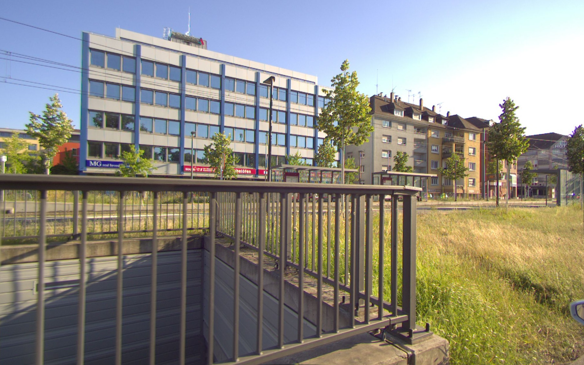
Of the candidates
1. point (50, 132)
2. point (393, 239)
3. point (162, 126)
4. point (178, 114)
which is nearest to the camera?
point (393, 239)

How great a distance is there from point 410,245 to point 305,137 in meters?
41.8

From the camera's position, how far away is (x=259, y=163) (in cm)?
4397

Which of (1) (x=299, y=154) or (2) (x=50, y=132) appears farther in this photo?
(1) (x=299, y=154)

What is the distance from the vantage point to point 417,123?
62.1 meters

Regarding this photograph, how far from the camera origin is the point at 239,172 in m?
42.0

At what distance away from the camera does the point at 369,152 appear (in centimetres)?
5555

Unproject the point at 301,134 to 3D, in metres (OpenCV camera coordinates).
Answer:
(1.23, -7.60, 47.65)

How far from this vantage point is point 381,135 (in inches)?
2231

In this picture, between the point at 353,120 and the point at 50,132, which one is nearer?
the point at 353,120

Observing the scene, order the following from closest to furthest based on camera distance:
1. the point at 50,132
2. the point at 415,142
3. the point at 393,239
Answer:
the point at 393,239, the point at 50,132, the point at 415,142

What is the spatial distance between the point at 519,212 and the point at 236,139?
34210 millimetres

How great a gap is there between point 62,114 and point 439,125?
2596 inches

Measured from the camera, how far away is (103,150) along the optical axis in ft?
112

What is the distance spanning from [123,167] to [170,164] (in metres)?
6.77

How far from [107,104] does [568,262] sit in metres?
40.3

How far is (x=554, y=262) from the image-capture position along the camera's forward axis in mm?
5540

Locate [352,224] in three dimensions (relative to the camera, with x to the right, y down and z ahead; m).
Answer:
(0.50, 0.33, 2.53)

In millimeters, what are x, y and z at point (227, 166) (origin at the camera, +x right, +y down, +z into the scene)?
(-8048, -2063, 35978)

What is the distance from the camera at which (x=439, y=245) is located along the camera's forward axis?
716 centimetres

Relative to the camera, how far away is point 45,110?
1762 centimetres

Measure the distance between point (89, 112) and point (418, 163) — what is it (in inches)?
2224

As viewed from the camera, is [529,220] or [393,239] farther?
[529,220]
